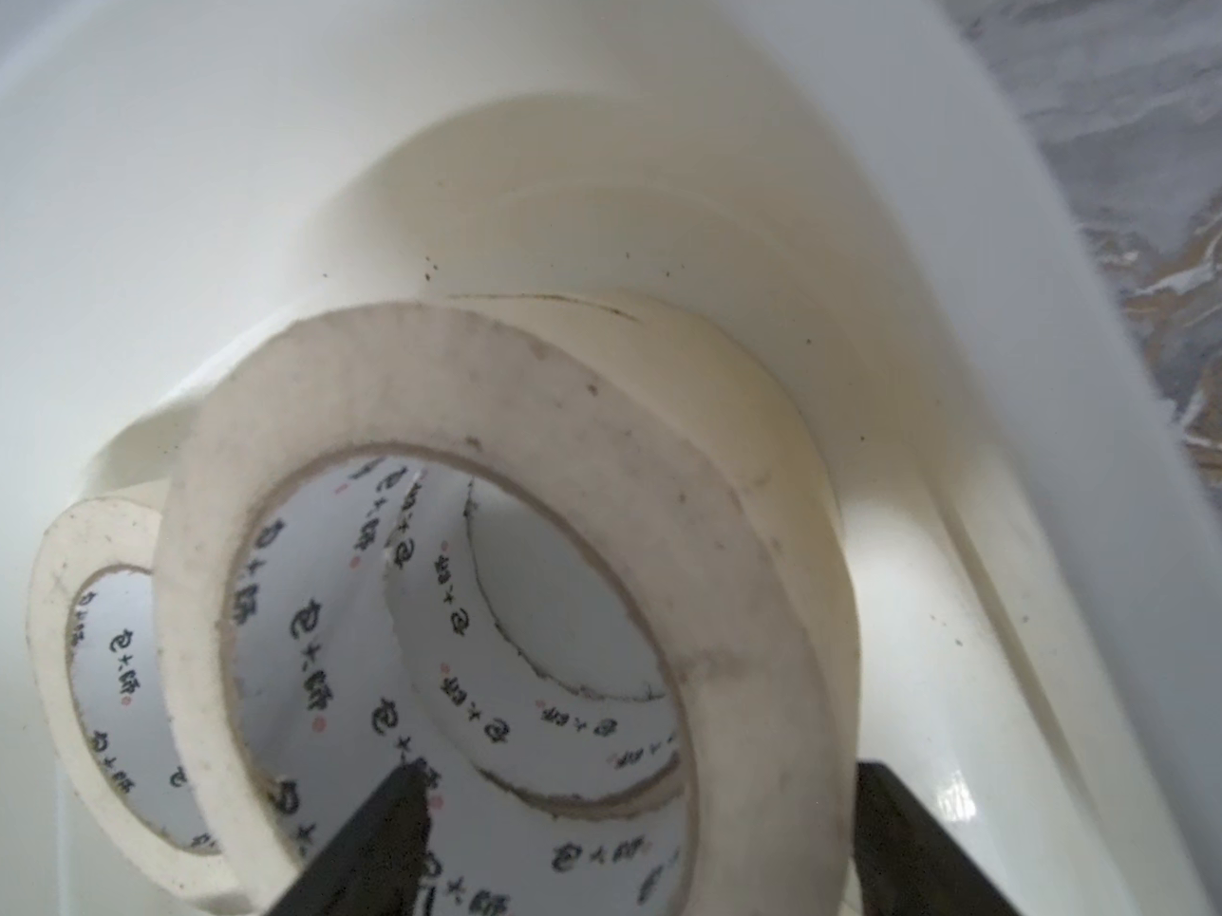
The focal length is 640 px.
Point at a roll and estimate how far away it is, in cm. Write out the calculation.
Location: (94, 652)
Opposite edges: (84, 501), (162, 887)
Apparent size = sqrt((162 - 84)**2 + (887 - 501)**2) = 394 px
Physical size ~ 10.9 cm
Distance = focal length * physical size / apparent size = 640 * 10.9 / 394 = 17.7 cm
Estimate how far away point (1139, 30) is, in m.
0.109
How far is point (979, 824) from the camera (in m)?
0.137
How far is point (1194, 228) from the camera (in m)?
0.111
